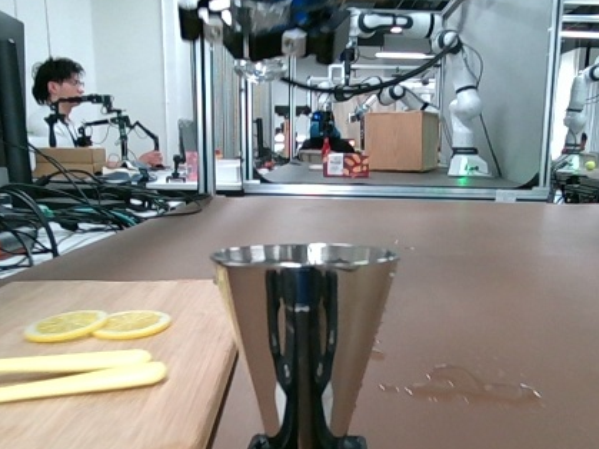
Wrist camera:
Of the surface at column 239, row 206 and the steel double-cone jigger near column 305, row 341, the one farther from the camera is the surface at column 239, row 206.
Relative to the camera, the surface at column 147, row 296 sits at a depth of 20.0 inches.
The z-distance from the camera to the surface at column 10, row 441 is 10.4 inches.
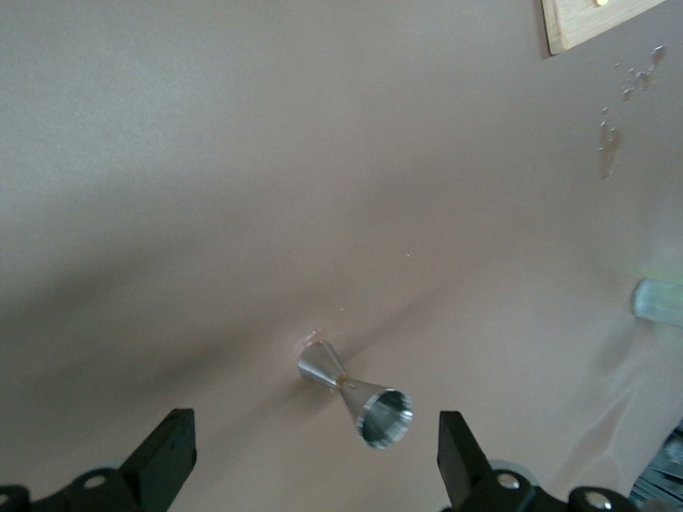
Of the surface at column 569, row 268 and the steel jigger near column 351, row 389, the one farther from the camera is the surface at column 569, row 268.
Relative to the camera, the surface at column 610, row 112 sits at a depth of 22.8 inches.
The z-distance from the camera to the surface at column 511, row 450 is 24.2 inches.
